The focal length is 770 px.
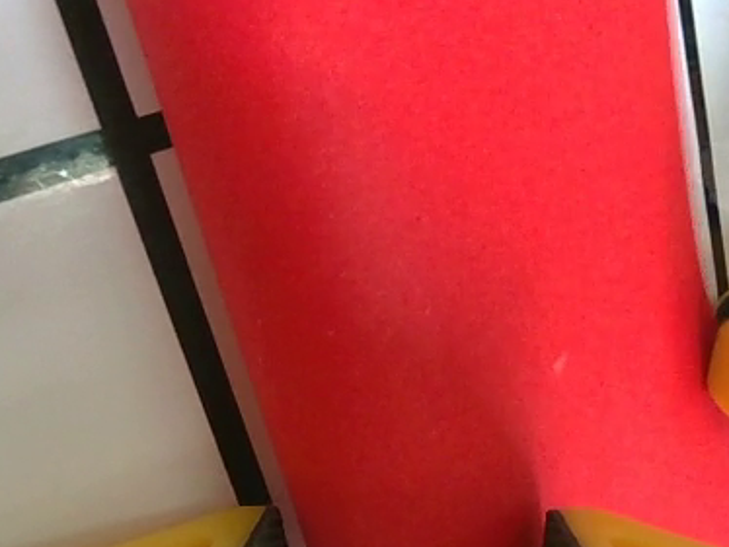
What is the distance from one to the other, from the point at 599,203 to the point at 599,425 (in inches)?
1.47

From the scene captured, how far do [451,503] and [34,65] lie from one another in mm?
75

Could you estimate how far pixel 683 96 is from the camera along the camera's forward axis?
0.435ft

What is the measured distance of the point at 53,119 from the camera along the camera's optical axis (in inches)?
3.04

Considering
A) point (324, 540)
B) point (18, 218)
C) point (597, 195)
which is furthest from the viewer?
point (597, 195)

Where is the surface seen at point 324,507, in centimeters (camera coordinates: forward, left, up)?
(10.0, 0.5, -3.0)

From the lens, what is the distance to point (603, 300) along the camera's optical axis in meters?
0.126

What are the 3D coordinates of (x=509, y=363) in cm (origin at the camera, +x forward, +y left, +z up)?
(11.2, -2.1, -1.3)

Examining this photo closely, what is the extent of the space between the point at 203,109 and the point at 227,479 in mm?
43

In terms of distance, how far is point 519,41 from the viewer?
108mm

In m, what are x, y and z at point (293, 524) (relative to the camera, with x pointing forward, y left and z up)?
(0.099, 0.009, -0.032)

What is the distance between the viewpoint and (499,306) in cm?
11.0

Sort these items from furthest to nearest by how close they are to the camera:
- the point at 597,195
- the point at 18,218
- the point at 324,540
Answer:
1. the point at 597,195
2. the point at 324,540
3. the point at 18,218

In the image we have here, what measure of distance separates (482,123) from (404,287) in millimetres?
26

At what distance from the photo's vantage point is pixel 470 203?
0.105 m

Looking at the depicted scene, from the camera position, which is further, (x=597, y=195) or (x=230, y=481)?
(x=597, y=195)

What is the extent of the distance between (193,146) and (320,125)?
1.5 centimetres

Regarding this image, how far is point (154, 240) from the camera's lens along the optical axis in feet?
0.277

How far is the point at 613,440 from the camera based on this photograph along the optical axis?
13.1 cm

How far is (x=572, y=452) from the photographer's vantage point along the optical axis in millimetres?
124

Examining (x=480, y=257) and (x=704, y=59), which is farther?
(x=704, y=59)

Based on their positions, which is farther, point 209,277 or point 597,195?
point 597,195

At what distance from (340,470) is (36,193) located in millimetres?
49
